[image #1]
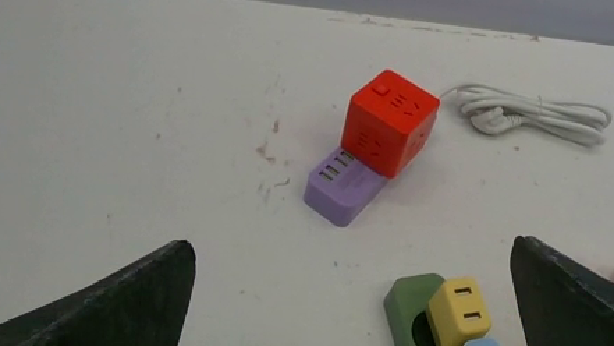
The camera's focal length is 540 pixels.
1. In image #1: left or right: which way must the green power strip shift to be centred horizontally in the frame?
left
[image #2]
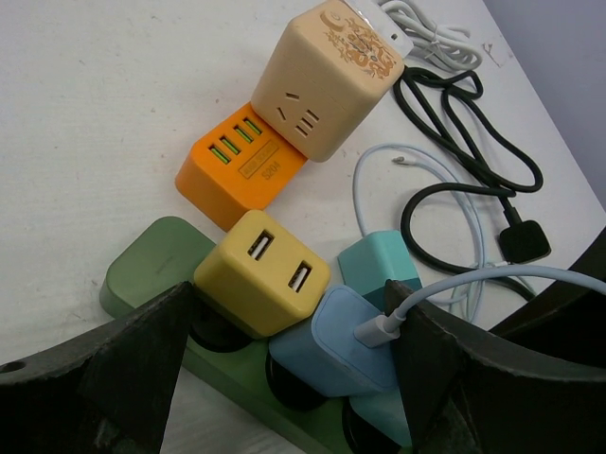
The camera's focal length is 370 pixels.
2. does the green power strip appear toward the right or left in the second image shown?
left
